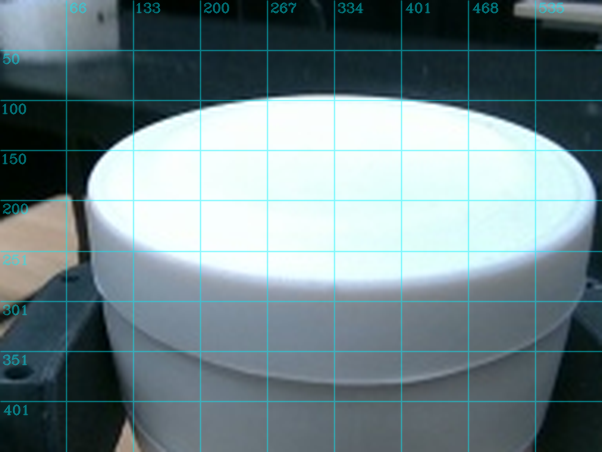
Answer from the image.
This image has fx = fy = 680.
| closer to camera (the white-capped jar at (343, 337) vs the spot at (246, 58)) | the white-capped jar at (343, 337) |
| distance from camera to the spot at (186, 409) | 7.1 centimetres |
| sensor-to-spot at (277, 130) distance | 9.1 centimetres |
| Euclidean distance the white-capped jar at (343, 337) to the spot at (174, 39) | 32.3 centimetres |
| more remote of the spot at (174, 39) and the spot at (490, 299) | the spot at (174, 39) |
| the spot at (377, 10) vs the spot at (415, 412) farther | the spot at (377, 10) |
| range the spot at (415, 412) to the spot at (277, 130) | 4.2 centimetres |
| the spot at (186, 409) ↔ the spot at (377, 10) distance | 231.2 centimetres |
